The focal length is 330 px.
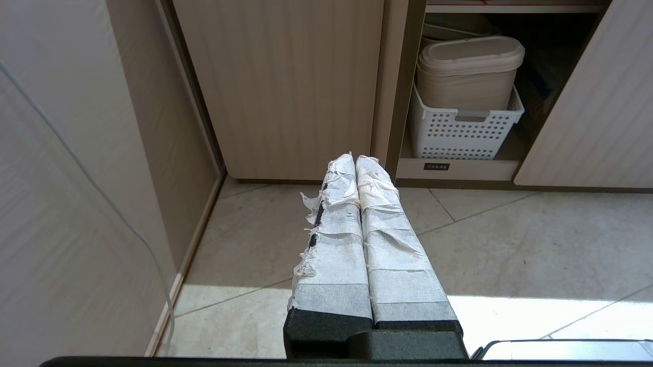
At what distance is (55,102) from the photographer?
0.439m

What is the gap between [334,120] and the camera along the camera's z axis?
833 millimetres

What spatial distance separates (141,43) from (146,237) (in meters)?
0.378

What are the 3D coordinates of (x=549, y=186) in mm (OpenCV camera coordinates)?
(683, -2, 1010)

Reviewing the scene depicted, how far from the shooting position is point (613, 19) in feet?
2.054

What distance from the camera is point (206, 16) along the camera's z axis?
667 millimetres

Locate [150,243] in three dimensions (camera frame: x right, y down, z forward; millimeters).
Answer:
(-368, 116, 681)

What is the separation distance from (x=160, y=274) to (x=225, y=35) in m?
0.526

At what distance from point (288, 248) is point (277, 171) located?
235 mm

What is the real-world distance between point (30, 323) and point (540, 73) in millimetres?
1225

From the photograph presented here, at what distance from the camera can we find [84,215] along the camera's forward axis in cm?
49.6

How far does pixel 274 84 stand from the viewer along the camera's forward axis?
2.527 feet

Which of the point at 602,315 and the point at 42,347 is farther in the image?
the point at 602,315

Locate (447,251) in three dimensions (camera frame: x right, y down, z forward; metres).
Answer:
(0.313, 0.166, 0.864)

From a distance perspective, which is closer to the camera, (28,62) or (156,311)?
(28,62)

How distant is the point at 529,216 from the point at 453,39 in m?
0.541

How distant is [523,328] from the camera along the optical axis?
0.720m

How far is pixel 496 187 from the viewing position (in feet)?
3.308

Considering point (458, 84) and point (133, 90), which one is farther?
point (458, 84)

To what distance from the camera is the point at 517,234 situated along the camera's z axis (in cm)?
89.4

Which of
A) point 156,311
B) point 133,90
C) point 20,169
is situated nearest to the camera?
point 20,169

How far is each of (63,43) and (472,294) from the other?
90.3cm

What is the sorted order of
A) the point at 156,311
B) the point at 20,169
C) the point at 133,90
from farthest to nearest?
the point at 156,311, the point at 133,90, the point at 20,169
